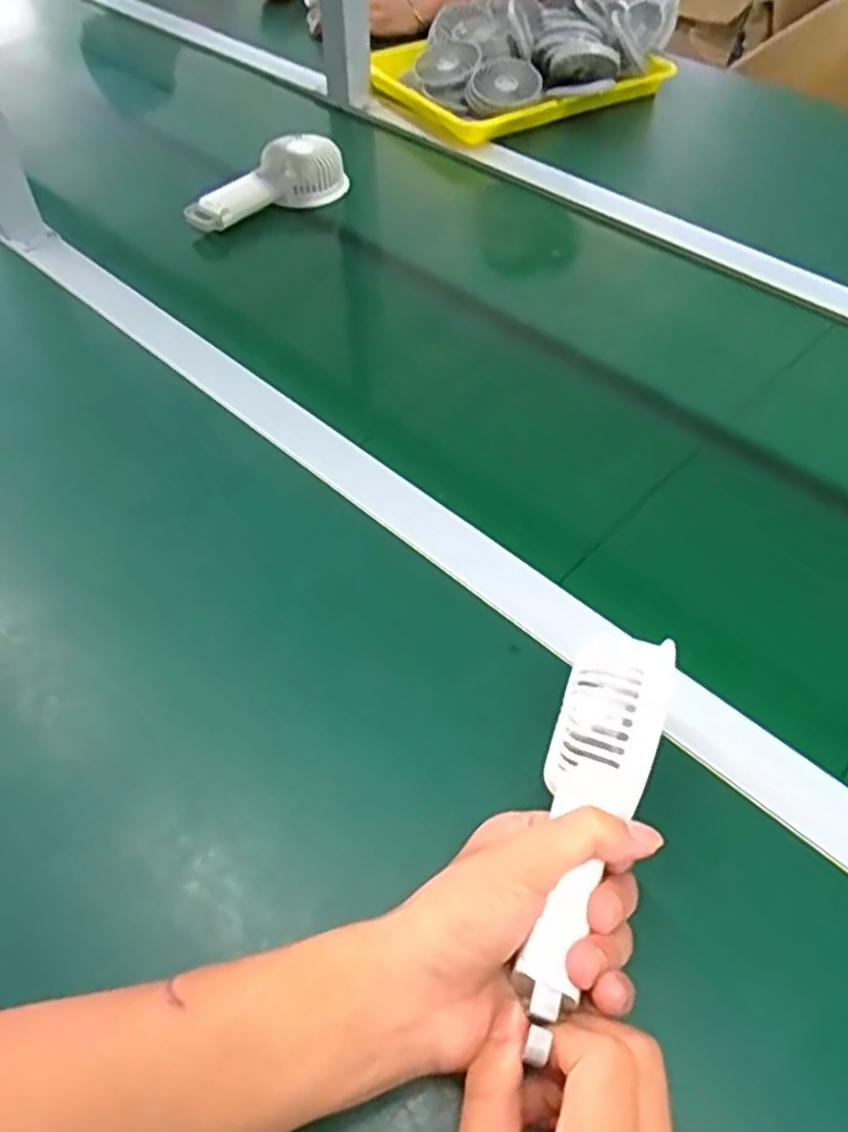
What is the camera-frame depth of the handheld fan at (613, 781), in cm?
32.7
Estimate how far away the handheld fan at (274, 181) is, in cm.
80.9
